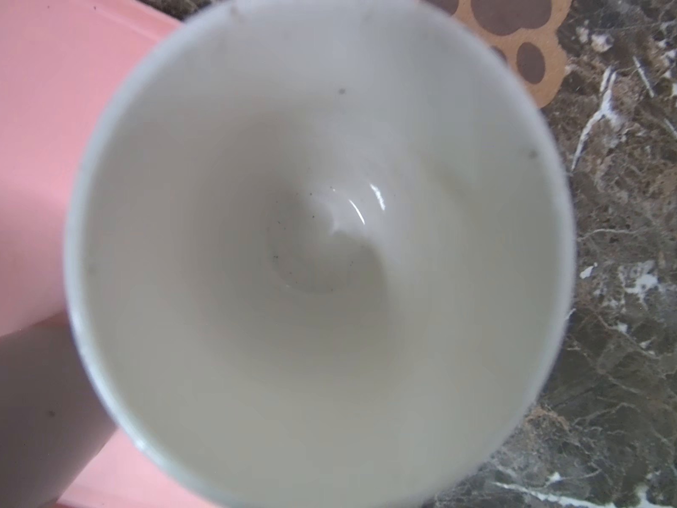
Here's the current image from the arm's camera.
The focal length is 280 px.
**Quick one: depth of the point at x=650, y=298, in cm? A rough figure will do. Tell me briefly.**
Approximately 23 centimetres.

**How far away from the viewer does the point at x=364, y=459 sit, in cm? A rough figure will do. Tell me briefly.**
Estimated at 6 centimetres.

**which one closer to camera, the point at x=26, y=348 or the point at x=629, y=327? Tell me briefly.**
the point at x=26, y=348

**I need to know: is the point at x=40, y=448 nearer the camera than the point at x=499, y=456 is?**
Yes

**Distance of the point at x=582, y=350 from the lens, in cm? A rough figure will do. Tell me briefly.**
That's 22 centimetres.

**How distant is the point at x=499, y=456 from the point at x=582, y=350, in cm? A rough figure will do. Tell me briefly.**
Close to 9 centimetres.

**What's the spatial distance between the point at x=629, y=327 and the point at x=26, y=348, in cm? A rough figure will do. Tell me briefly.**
Around 37 centimetres, point to point.

